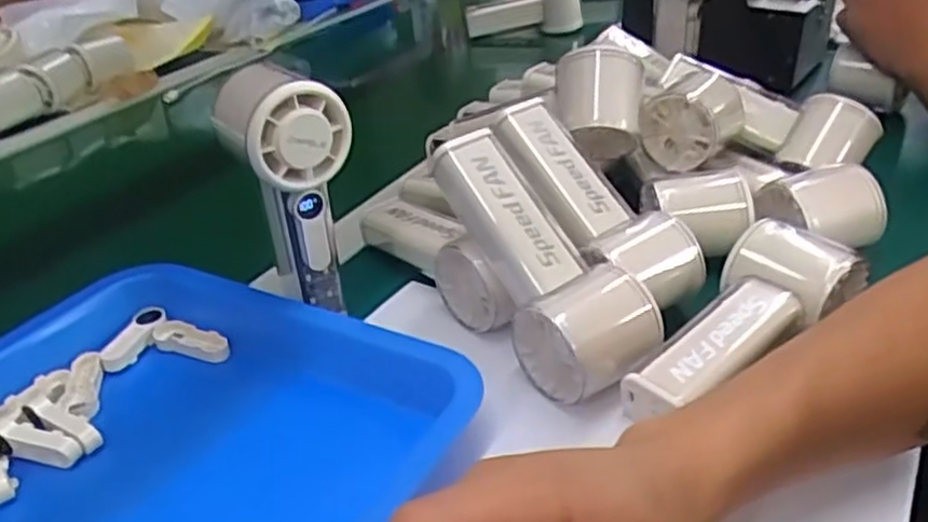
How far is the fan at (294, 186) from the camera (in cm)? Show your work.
Endpoints: (239, 69), (344, 312)
Real span ~ 14.8 cm
Span in pixels = sqrt((344 - 239)**2 + (312 - 69)**2) = 265 px
Focal length ~ 770 px
Depth = focal length * real span / span in pixels = 770 * 14.8 / 265 = 43.0 cm
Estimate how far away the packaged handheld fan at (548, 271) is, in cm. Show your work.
Endpoints: (493, 123), (620, 378)
Real span ~ 15.4 cm
Span in pixels = sqrt((620 - 493)**2 + (378 - 123)**2) = 285 px
Depth = focal length * real span / span in pixels = 770 * 15.4 / 285 = 41.6 cm
